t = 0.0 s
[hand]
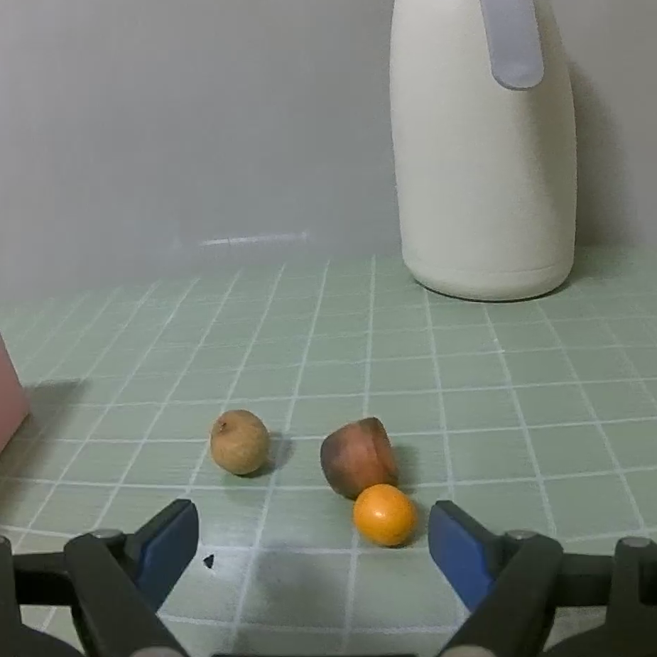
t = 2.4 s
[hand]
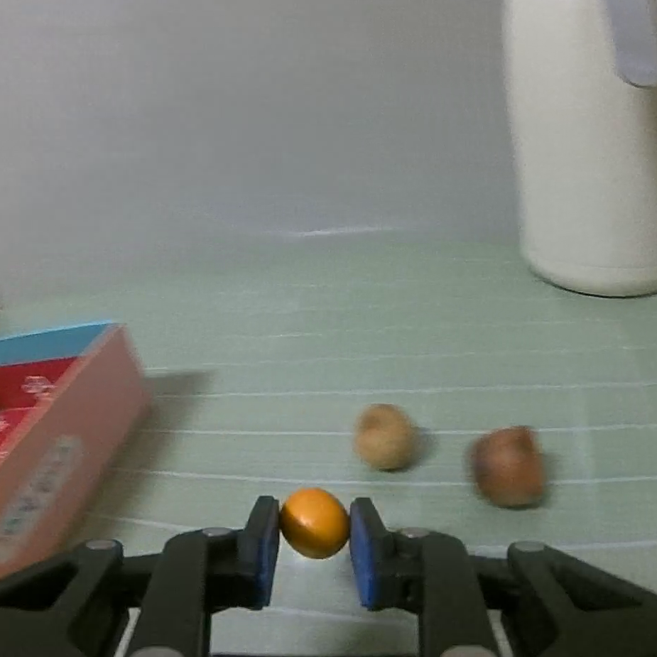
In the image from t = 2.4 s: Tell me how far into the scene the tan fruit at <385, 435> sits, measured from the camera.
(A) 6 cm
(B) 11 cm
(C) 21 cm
C
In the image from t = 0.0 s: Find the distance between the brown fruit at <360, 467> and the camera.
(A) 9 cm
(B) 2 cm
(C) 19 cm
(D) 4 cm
C
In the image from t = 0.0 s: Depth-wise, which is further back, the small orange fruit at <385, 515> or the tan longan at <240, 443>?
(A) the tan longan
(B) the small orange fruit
A
